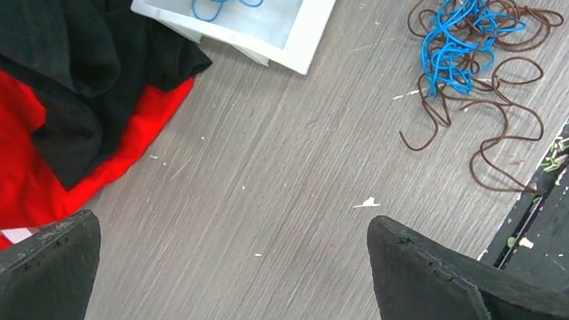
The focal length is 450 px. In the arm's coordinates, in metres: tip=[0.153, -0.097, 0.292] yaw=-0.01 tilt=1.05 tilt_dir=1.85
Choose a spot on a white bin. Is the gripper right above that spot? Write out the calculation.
White bin: pixel (274, 30)
Going straight down, the gripper lands at: (374, 215)
Gap right in the picture ≈ -0.093 m
Gap up in the picture ≈ 0.188 m
Picture right, in the arm's axes = (cos(yaw), sin(yaw)) = (cos(-0.01), sin(-0.01)) = (1.000, -0.010)
Picture up, in the arm's axes = (-sin(yaw), cos(yaw)) = (0.010, 1.000)
Move = gap right × picture right + gap up × picture up = -0.093 × (1.000, -0.010) + 0.188 × (0.010, 1.000) = (-0.091, 0.189) m
Goal = tip + move = (0.153, -0.097) + (-0.091, 0.189) = (0.062, 0.092) m
Distance to move = √((-0.091)² + 0.189²) = 0.210 m
Lined up (within 0.02 m)? 0.210 ≥ 0.02, so no
